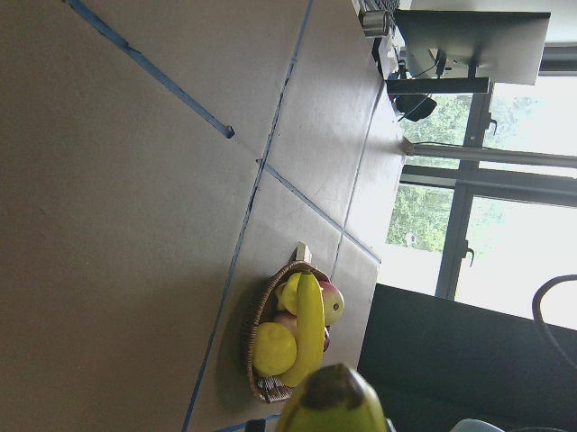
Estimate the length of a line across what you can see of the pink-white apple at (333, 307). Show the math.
Real size ≈ 6.9 cm
Opposite edges: (330, 284), (335, 321)
Size in the image = √((335 - 330)² + (321 - 284)²) = 37 px
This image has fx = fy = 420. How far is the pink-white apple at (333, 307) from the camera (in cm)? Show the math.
Distance = focal length × real size / size in the image = 420 × 6.9 / 37 = 78.3 cm
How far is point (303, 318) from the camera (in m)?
0.628
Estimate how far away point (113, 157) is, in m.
0.390
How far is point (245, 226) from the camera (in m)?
0.606
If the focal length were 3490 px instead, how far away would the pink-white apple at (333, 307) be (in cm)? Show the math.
Distance = focal length × real size / size in the image = 3490 × 6.9 / 37 = 650.8 cm
